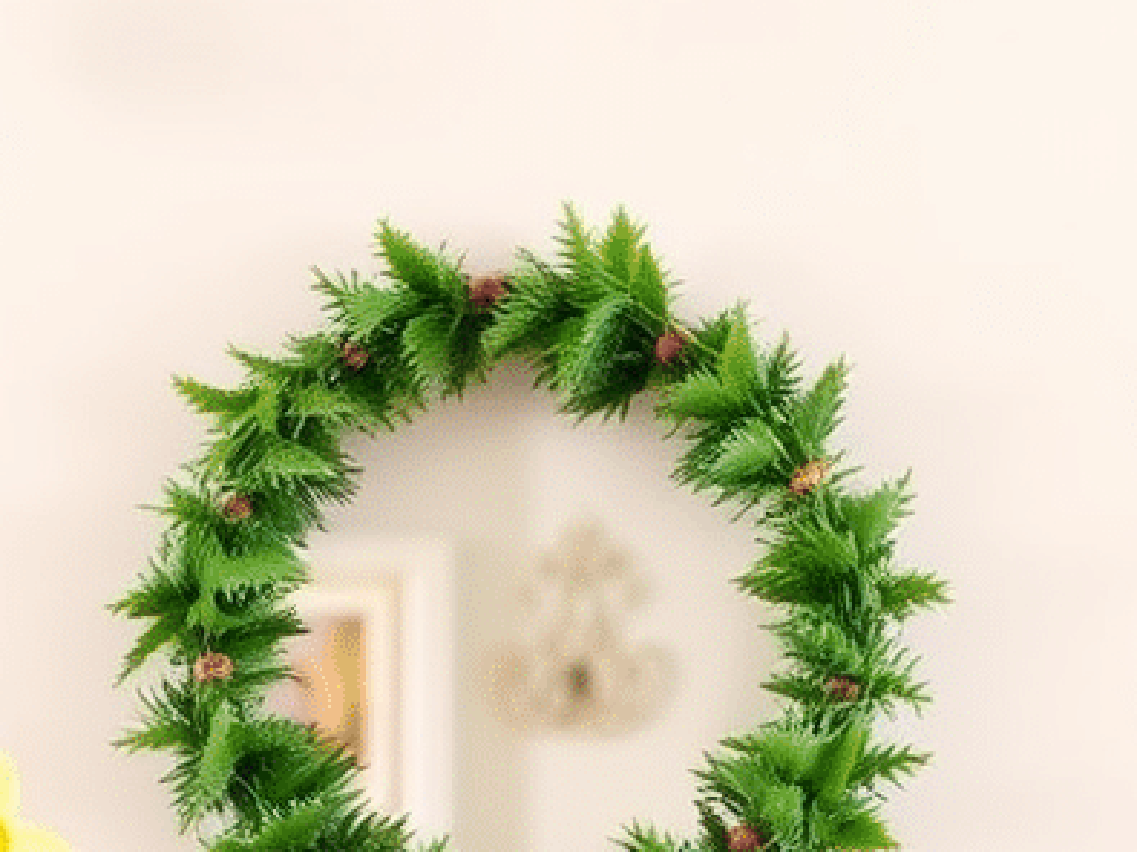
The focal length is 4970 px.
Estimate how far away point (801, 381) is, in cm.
159.2
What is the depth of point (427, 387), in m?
1.570
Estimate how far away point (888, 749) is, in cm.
157.6
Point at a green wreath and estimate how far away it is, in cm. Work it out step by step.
Position in the image: (718, 453)
Endpoints: (136, 623), (939, 597)
Size in pixels = √((939 − 136)² + (623 − 597)²) = 803 px
Real size ≈ 25.3 cm
Depth = focal length × real size ÷ size in pixels = 4970 × 25.3 ÷ 803 = 156.6 cm
